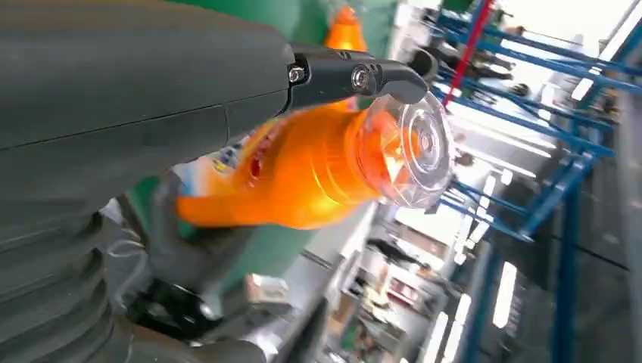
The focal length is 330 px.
the spot at pixel [355, 41] further than 50 inches from cam
Answer yes or no. No.
What's the camera's distance to the spot at pixel [354, 38] (inches)? Leave out the unit. 21.4
